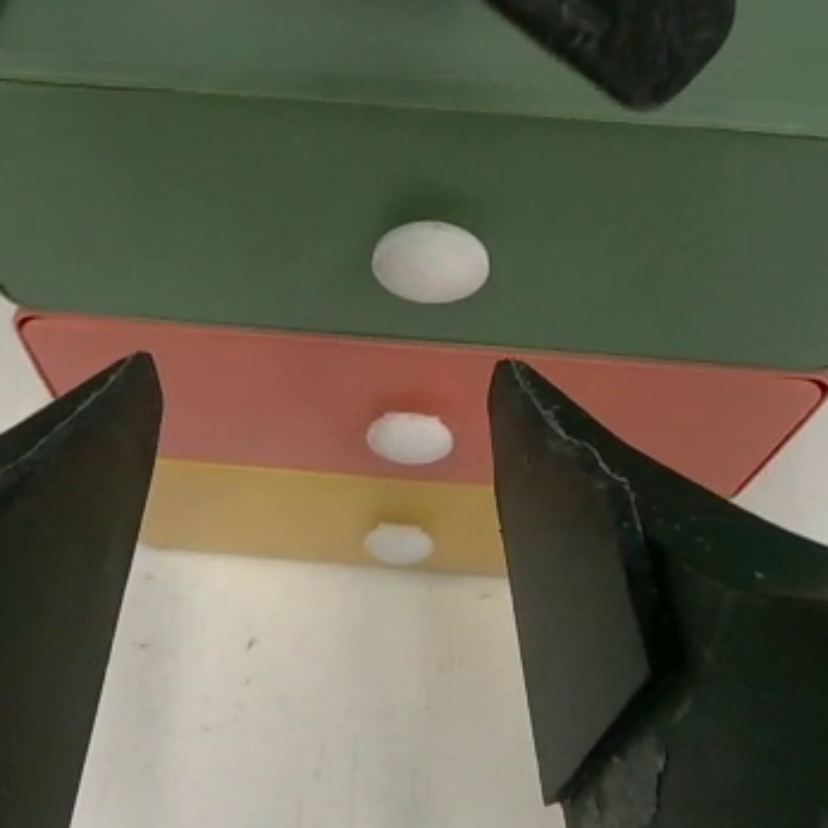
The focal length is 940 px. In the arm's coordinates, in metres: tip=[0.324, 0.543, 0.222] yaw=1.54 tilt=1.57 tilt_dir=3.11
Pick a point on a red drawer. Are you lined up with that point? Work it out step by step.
Red drawer: pixel (294, 402)
Spot straight below the gripper: (315, 711)
Offset right in the picture ≈ -0.007 m
Offset up in the picture ≈ 0.045 m
Picture right, in the arm's axes = (cos(yaw), sin(yaw)) = (cos(1.54), sin(1.54)) = (0.031, 1.000)
Picture up, in the arm's axes = (-sin(yaw), cos(yaw)) = (-1.000, 0.031)
Move = offset right × picture right + offset up × picture up = -0.007 × (0.031, 1.000) + 0.045 × (-1.000, 0.031) = (-0.045, -0.006) m
Goal = tip + move = (0.324, 0.543) + (-0.045, -0.006) = (0.279, 0.537) m
Distance to move = √((-0.045)² + (-0.006)²) = 0.045 m
Lined up (within 0.02 m)? 0.045 ≥ 0.02, so no
